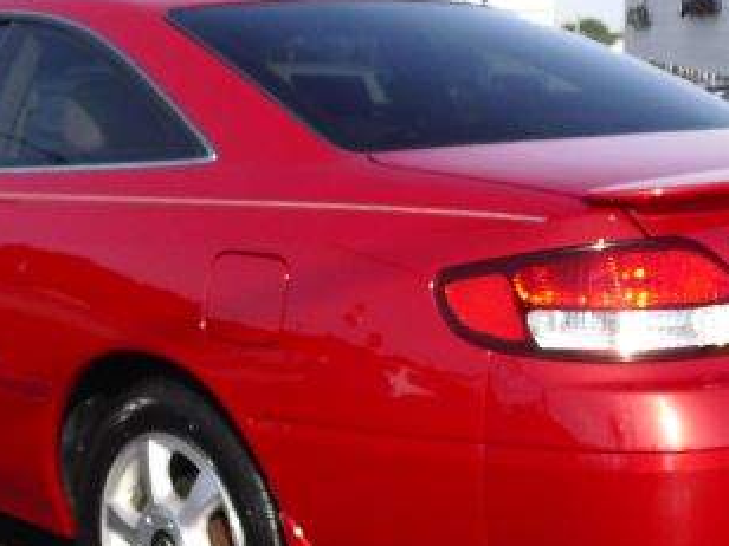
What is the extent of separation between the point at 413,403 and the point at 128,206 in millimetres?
899

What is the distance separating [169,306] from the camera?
3.09 meters

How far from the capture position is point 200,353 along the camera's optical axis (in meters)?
3.02

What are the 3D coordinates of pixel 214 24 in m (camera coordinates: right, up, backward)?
(-0.34, 0.56, -3.57)

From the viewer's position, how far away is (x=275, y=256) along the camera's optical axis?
294cm

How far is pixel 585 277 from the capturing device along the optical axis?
262cm

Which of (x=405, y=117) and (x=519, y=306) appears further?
(x=405, y=117)

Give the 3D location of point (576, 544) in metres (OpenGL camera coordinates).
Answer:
(0.35, -0.44, -2.60)

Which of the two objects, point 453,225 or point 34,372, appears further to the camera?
point 34,372

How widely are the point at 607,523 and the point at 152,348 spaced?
101 centimetres

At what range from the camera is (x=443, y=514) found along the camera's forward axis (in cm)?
270

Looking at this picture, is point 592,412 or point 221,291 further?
point 221,291

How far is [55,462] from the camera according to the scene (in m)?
3.51

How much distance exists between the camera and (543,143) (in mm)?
3162

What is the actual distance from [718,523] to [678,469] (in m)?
0.12

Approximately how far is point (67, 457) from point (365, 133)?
1012 millimetres

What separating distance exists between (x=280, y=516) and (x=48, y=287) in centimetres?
81

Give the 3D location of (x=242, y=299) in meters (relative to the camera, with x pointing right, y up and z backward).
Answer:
(-0.23, -0.05, -2.97)

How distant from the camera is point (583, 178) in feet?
9.18

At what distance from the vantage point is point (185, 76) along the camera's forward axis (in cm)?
336

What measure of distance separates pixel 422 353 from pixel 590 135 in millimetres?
793
